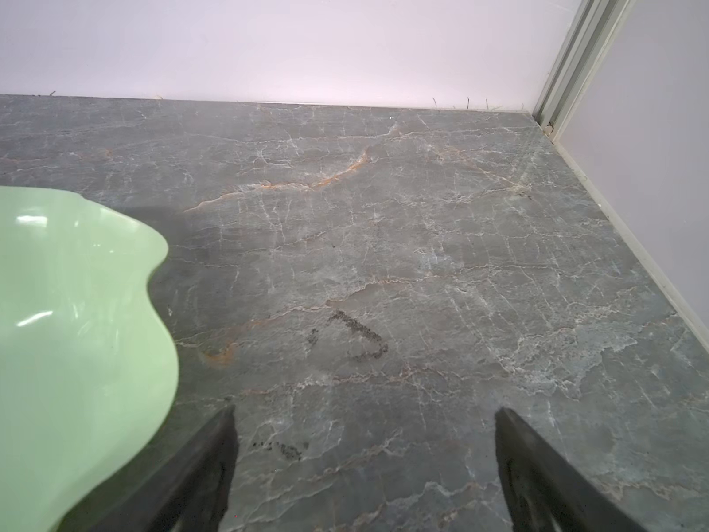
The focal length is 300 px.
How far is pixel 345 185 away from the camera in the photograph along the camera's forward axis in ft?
0.91

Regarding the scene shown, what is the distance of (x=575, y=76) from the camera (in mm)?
357

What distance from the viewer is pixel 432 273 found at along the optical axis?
219mm

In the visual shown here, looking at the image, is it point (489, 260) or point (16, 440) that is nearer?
point (16, 440)

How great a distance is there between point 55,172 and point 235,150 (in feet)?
0.51

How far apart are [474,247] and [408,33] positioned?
27.6 cm

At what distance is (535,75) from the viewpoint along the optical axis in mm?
383

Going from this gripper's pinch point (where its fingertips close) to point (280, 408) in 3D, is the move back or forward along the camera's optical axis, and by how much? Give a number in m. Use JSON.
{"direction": "forward", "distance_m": 0.067}

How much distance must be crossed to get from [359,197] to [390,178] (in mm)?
41

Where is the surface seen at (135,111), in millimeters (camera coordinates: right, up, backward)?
(-251, 166, -346)

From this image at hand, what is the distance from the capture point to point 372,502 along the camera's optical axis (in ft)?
0.46

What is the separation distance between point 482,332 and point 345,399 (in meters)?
0.10

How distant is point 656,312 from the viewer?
20.2 centimetres

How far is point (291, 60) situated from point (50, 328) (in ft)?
1.13

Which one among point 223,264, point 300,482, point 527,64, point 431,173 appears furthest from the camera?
point 527,64

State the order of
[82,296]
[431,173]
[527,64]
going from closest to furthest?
[82,296]
[431,173]
[527,64]

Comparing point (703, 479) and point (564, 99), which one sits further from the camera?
point (564, 99)

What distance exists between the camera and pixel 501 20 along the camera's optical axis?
0.34 metres

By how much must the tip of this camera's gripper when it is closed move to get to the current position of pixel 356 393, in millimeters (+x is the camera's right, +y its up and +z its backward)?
(-1, -19, -73)

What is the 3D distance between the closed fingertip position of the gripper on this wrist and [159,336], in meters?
0.08

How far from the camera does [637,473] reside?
0.15 metres

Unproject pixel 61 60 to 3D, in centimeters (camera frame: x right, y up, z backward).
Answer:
(-34.9, 23.0, -36.1)

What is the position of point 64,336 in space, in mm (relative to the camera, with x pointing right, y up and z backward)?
(-167, -38, -179)

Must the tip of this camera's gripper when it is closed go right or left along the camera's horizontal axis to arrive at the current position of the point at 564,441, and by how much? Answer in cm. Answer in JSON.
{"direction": "right", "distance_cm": 10.8}

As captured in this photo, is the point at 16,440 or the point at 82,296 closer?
the point at 16,440

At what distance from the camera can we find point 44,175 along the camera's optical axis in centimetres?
27.5

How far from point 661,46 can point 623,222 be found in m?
0.16
